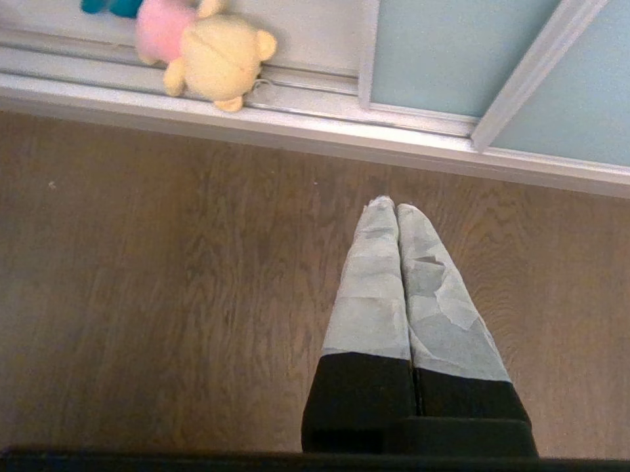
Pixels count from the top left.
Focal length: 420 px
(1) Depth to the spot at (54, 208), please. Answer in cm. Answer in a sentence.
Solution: Measured from the camera, the spot at (54, 208) is 64.0 cm away.
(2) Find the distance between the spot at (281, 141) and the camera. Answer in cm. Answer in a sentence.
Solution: The spot at (281, 141) has a depth from the camera of 61.6 cm.
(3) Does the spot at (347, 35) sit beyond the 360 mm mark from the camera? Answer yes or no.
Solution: yes
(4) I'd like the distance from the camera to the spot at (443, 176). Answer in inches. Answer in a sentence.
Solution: The spot at (443, 176) appears at a camera distance of 23.9 in.
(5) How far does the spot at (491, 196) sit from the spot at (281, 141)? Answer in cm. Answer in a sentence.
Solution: The estimated distance from the spot at (491, 196) to the spot at (281, 141) is 31.4 cm.
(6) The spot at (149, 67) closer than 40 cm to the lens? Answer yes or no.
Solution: no
